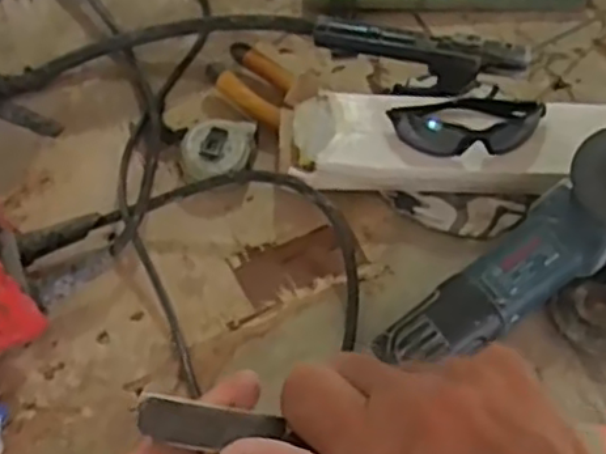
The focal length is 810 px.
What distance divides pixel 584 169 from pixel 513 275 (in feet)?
0.337

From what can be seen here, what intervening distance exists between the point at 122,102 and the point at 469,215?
0.361 m

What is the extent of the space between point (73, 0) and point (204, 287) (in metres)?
0.366

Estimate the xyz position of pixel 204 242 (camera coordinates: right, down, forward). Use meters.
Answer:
(-0.088, 0.014, 0.734)

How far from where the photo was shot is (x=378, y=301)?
2.307 ft

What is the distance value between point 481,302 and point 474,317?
1.3 cm

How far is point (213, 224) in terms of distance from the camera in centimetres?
74.2

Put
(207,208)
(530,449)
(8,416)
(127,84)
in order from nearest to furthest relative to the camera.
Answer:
(530,449), (8,416), (207,208), (127,84)

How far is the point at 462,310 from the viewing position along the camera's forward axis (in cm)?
63.5

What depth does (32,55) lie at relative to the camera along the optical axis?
0.850 m

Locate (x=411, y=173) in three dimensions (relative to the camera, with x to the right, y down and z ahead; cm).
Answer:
(9.4, -4.6, 69.9)

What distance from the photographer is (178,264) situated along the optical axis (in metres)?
0.723

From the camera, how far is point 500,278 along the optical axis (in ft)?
2.100

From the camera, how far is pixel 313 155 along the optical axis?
27.92 inches

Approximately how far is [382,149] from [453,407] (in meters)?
0.468

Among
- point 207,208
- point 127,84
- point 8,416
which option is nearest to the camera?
point 8,416

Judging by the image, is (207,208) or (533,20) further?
(533,20)

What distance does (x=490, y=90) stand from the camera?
0.788 metres

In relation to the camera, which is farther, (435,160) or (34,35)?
(34,35)

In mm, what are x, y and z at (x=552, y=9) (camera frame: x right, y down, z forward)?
(263, -229, 841)

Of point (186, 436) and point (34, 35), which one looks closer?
point (186, 436)

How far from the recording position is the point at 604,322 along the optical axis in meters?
0.672

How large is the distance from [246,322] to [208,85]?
256 millimetres
